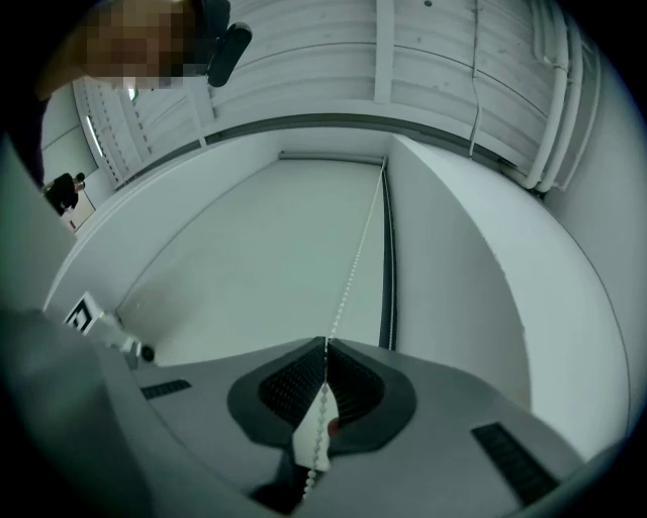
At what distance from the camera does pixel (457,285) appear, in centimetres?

12.5 cm

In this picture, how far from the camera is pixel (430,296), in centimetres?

17.6 cm

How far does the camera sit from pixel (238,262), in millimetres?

349 mm

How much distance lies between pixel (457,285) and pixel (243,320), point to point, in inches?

13.0 in

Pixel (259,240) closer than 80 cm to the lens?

Yes

